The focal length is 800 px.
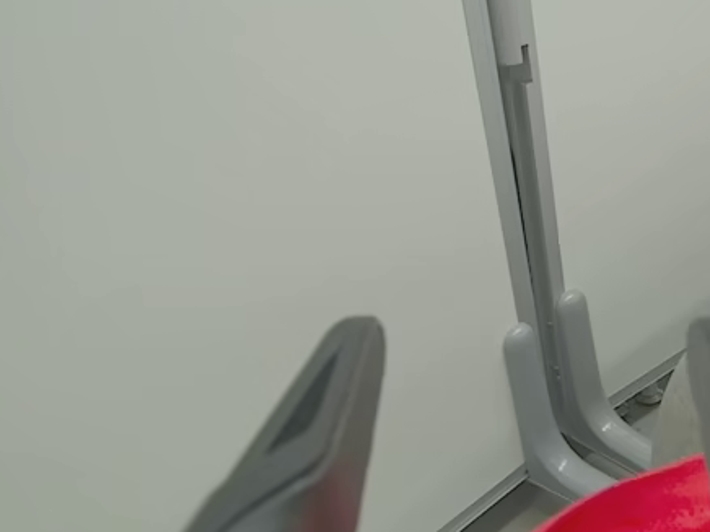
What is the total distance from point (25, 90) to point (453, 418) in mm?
450

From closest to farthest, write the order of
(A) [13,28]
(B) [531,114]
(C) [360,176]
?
(A) [13,28]
(C) [360,176]
(B) [531,114]

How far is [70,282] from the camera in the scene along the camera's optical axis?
562 millimetres

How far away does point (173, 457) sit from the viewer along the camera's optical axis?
24.70 inches

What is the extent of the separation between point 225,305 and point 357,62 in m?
0.21

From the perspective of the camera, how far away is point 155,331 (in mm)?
598

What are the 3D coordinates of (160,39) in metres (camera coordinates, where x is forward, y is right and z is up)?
(0.553, -0.119, 0.144)

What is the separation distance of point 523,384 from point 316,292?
267 millimetres

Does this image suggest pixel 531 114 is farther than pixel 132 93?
Yes

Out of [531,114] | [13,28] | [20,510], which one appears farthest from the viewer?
[531,114]

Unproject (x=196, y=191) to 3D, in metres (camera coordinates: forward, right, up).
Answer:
(0.588, -0.104, 0.051)

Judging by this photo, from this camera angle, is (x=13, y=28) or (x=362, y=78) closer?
(x=13, y=28)

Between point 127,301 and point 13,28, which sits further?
point 127,301

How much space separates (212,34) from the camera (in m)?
0.57

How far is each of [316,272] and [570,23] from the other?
332 mm

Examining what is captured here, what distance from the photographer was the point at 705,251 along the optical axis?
922 mm

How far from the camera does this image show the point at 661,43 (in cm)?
78.8

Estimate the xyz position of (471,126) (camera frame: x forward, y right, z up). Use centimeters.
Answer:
(69.5, 10.2, 12.3)

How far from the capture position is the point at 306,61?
0.60m

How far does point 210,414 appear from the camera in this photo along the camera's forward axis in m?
0.63

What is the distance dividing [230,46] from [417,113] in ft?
0.53

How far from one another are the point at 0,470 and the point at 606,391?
59.9 cm

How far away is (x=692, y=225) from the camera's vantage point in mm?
893
